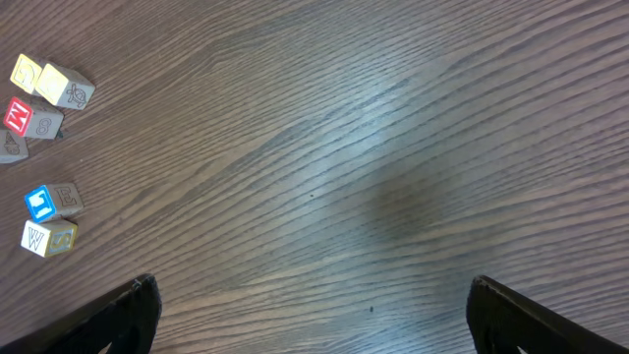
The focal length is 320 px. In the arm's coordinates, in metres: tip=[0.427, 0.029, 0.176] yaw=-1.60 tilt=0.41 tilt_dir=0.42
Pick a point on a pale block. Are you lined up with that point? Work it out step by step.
Pale block: at (16, 155)
Spot straight below the gripper: (352, 204)
Offset right in the picture ≈ -0.356 m
Offset up in the picture ≈ 0.041 m
Picture right, in the arm's axes = (cos(yaw), sin(yaw)) = (cos(-1.60), sin(-1.60)) = (-0.029, -1.000)
Picture up, in the arm's axes = (-sin(yaw), cos(yaw)) = (1.000, -0.029)
Move = offset right × picture right + offset up × picture up = -0.356 × (-0.029, -1.000) + 0.041 × (1.000, -0.029) = (0.051, 0.355) m
Target = tip + move = (0.427, 0.029) + (0.051, 0.355) = (0.478, 0.384) m
Distance to move = √(0.051² + 0.355²) = 0.359 m
Lined up (within 0.02 m)? 0.359 ≥ 0.02, so no
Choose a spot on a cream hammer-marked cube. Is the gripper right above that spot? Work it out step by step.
Cream hammer-marked cube: at (29, 65)
Spot straight below the gripper: (352, 204)
Offset right in the picture ≈ -0.305 m
Offset up in the picture ≈ 0.126 m
Picture right, in the arm's axes = (cos(yaw), sin(yaw)) = (cos(-1.60), sin(-1.60)) = (-0.029, -1.000)
Picture up, in the arm's axes = (-sin(yaw), cos(yaw)) = (1.000, -0.029)
Move = offset right × picture right + offset up × picture up = -0.305 × (-0.029, -1.000) + 0.126 × (1.000, -0.029) = (0.135, 0.301) m
Target = tip + move = (0.427, 0.029) + (0.135, 0.301) = (0.562, 0.330) m
Distance to move = √(0.135² + 0.301²) = 0.330 m
Lined up (within 0.02 m)? 0.330 ≥ 0.02, so no
